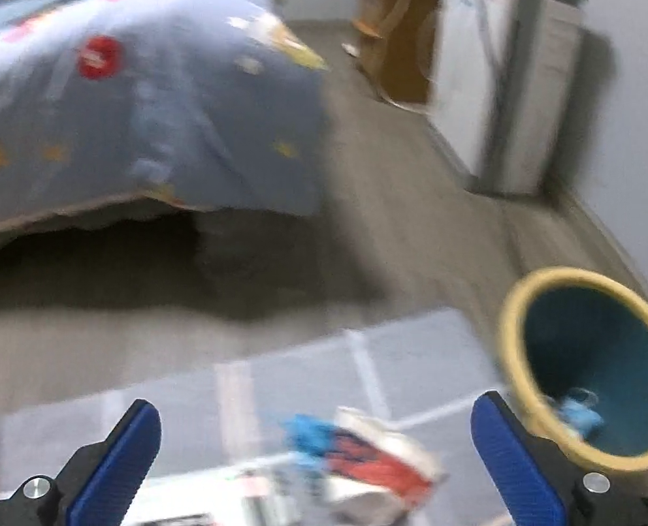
Using depth, how far is pixel column 59, row 147 from pixel column 620, row 180 (centimetres)? Format: JSON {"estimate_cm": 115.5}
Estimate the distance between the camera and pixel column 307, row 429. (in centimetres) Format: JSON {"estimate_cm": 28.8}
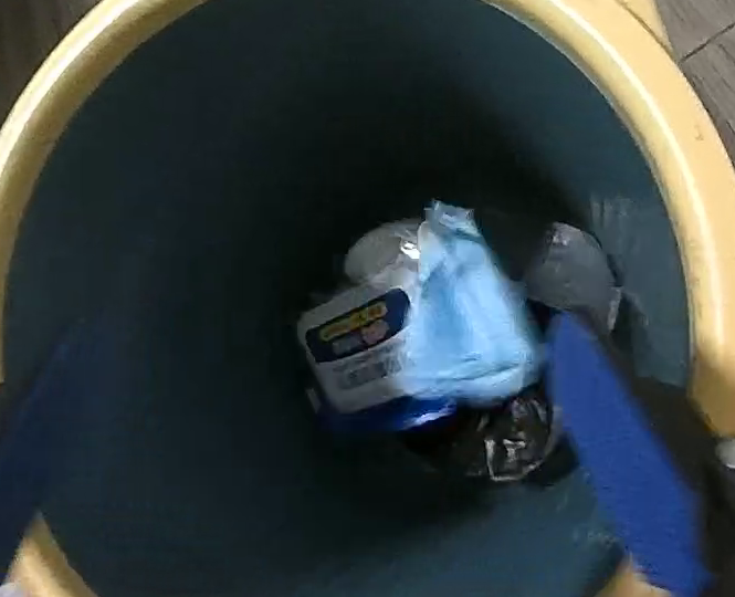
Using depth, how far is pixel column 179, row 199 from pixel column 463, row 484 (centimetres)? Format: JSON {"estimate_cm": 19.4}
Estimate the distance between the camera and pixel column 59, row 264. (in centimetres) Format: JSON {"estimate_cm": 24.7}
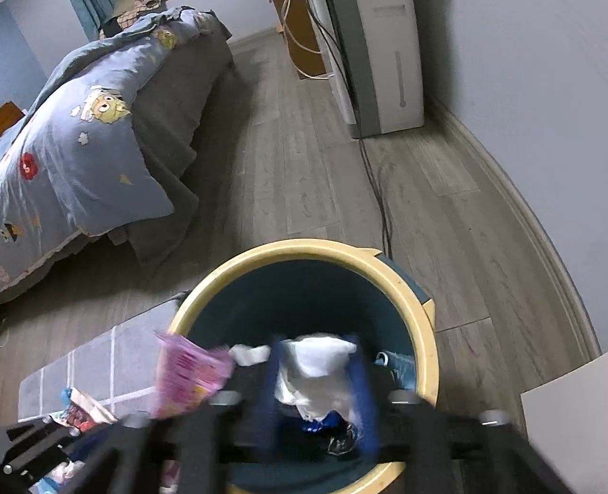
Using depth, how far is pixel column 548, row 129 from pixel column 311, row 41 (centimetres)? Format: JSON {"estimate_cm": 111.6}
Estimate the distance between the camera and pixel column 372, row 70. (in centimetres) Format: JSON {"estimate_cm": 64.9}
